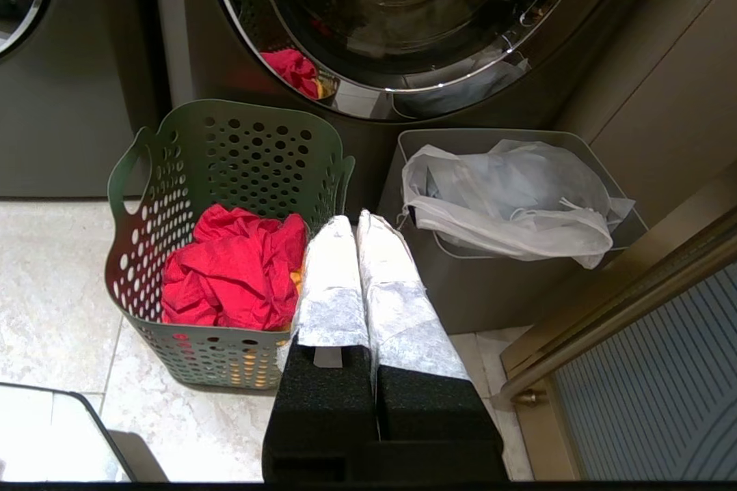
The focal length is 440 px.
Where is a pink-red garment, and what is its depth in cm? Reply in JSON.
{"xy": [226, 283], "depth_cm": 63.7}
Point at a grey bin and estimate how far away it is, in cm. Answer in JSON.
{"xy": [491, 291], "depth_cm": 71.0}
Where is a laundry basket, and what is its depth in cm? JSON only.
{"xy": [238, 155], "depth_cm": 77.3}
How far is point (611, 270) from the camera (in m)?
0.592
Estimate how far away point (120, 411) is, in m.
0.696
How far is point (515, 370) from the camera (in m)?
0.802
